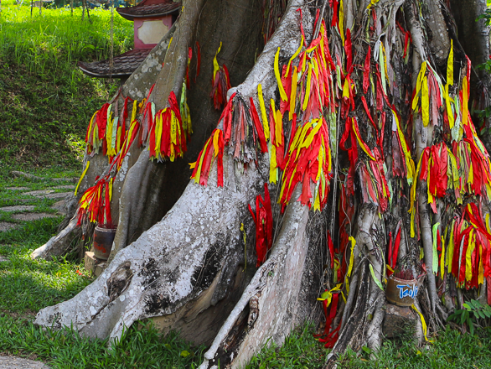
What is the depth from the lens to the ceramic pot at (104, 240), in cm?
420.3
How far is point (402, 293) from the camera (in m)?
3.330
